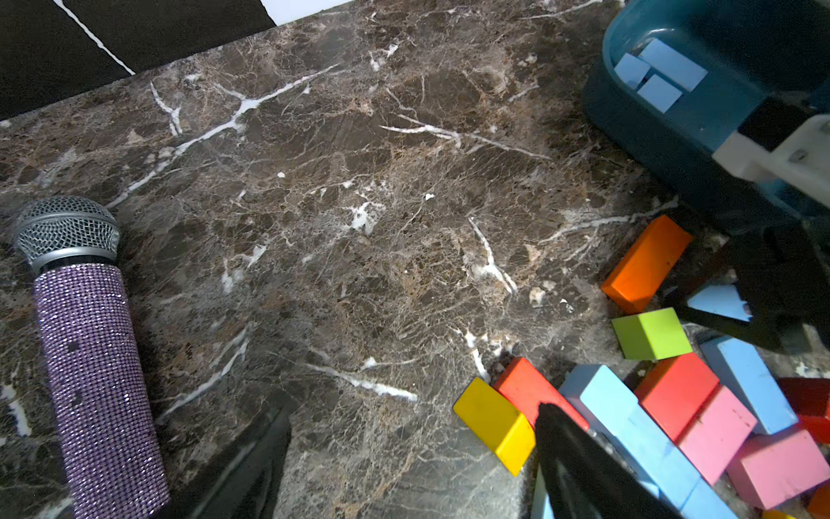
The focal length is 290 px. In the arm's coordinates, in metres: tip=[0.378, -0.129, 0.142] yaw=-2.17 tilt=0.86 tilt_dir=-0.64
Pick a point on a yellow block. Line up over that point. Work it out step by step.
Yellow block: pixel (497, 422)
Going straight down, the gripper lands at: (400, 395)
Gap right in the picture ≈ 0.063 m
Gap up in the picture ≈ -0.014 m
Picture right, in the arm's axes = (cos(yaw), sin(yaw)) = (cos(-2.17), sin(-2.17)) = (-0.564, -0.826)
Picture up, in the arm's axes = (-sin(yaw), cos(yaw)) = (0.826, -0.564)
Move = gap right × picture right + gap up × picture up = 0.063 × (-0.564, -0.826) + (-0.014) × (0.826, -0.564) = (-0.047, -0.044) m
New position = tip + move = (0.378, -0.129) + (-0.047, -0.044) = (0.331, -0.173) m
Length of the move = √((-0.047)² + (-0.044)²) = 0.064 m
Lined up before moving (within 0.02 m)? 0.064 ≥ 0.02, so no
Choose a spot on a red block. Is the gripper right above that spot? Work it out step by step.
Red block: pixel (523, 386)
Going straight down, the gripper lands at: (400, 395)
Gap right in the picture ≈ 0.086 m
Gap up in the picture ≈ 0.005 m
Picture right, in the arm's axes = (cos(yaw), sin(yaw)) = (cos(-2.17), sin(-2.17)) = (-0.564, -0.826)
Picture up, in the arm's axes = (-sin(yaw), cos(yaw)) = (0.826, -0.564)
Move = gap right × picture right + gap up × picture up = 0.086 × (-0.564, -0.826) + 0.005 × (0.826, -0.564) = (-0.044, -0.074) m
New position = tip + move = (0.378, -0.129) + (-0.044, -0.074) = (0.334, -0.203) m
Length of the move = √((-0.044)² + (-0.074)²) = 0.086 m
Lined up (within 0.02 m)? 0.086 ≥ 0.02, so no
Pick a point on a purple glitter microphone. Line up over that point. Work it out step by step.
Purple glitter microphone: pixel (67, 231)
Going straight down, the gripper lands at: (400, 395)
Gap right in the picture ≈ -0.222 m
Gap up in the picture ≈ 0.096 m
Picture right, in the arm's axes = (cos(yaw), sin(yaw)) = (cos(-2.17), sin(-2.17)) = (-0.564, -0.826)
Picture up, in the arm's axes = (-sin(yaw), cos(yaw)) = (0.826, -0.564)
Move = gap right × picture right + gap up × picture up = -0.222 × (-0.564, -0.826) + 0.096 × (0.826, -0.564) = (0.205, 0.129) m
New position = tip + move = (0.378, -0.129) + (0.205, 0.129) = (0.583, 0.000) m
Length of the move = √(0.205² + 0.129²) = 0.242 m
Lined up before moving (within 0.02 m)? 0.242 ≥ 0.02, so no
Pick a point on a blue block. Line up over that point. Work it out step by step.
Blue block: pixel (595, 392)
Going straight down, the gripper lands at: (400, 395)
Gap right in the picture ≈ 0.128 m
Gap up in the picture ≈ 0.003 m
Picture right, in the arm's axes = (cos(yaw), sin(yaw)) = (cos(-2.17), sin(-2.17)) = (-0.564, -0.826)
Picture up, in the arm's axes = (-sin(yaw), cos(yaw)) = (0.826, -0.564)
Move = gap right × picture right + gap up × picture up = 0.128 × (-0.564, -0.826) + 0.003 × (0.826, -0.564) = (-0.070, -0.107) m
New position = tip + move = (0.378, -0.129) + (-0.070, -0.107) = (0.308, -0.236) m
Length of the move = √((-0.070)² + (-0.107)²) = 0.128 m
Lined up before moving (within 0.02 m)? 0.128 ≥ 0.02, so no
